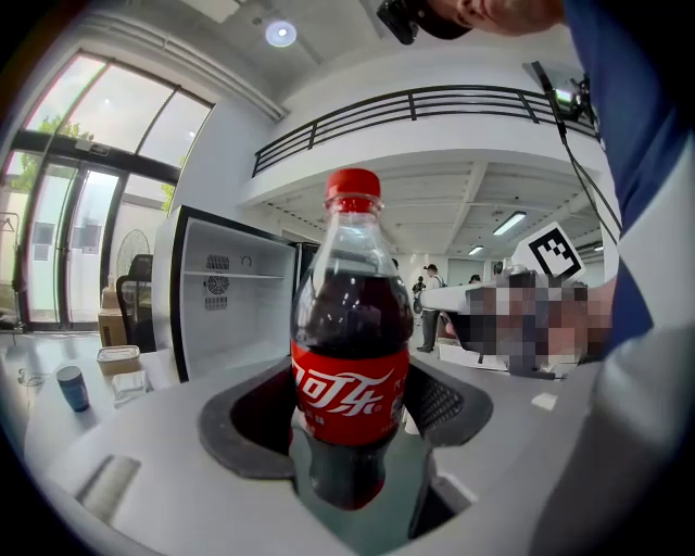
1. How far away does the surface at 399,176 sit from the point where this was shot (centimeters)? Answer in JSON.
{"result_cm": 213}
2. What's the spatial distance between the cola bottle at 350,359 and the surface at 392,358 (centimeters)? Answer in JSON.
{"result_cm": 2}
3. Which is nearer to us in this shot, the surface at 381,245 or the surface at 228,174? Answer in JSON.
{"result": "surface at 381,245"}
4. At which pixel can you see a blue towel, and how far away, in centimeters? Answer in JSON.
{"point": null, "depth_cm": null}
